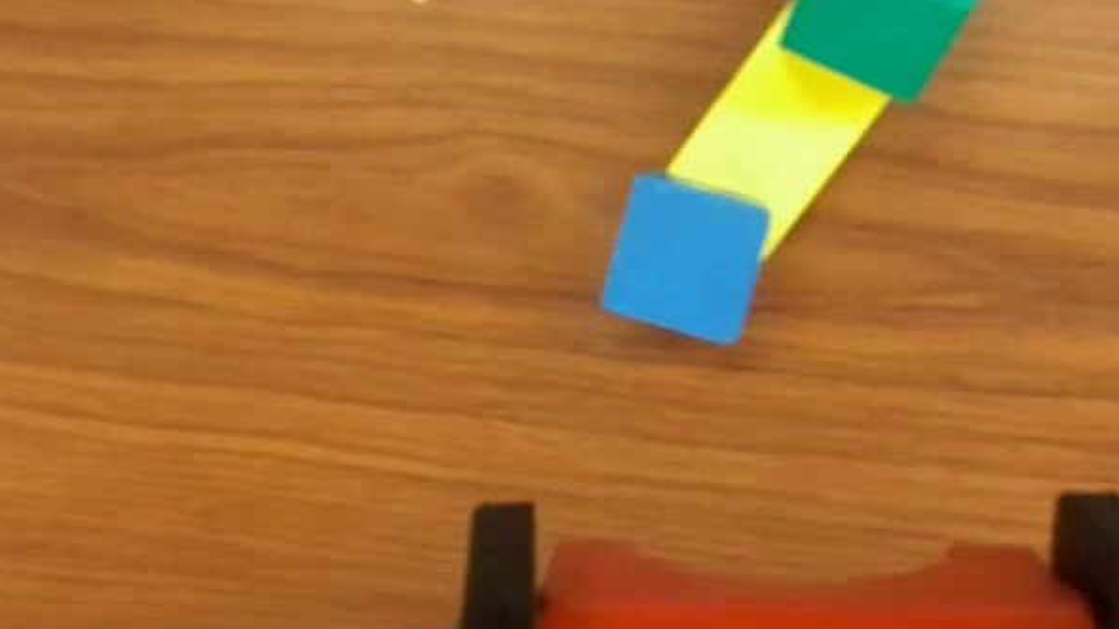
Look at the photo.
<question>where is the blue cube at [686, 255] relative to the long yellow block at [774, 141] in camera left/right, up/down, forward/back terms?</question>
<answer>left by 0.8 in / down by 1.1 in / back by 0.9 in</answer>
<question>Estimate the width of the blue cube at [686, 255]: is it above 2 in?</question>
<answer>nope</answer>
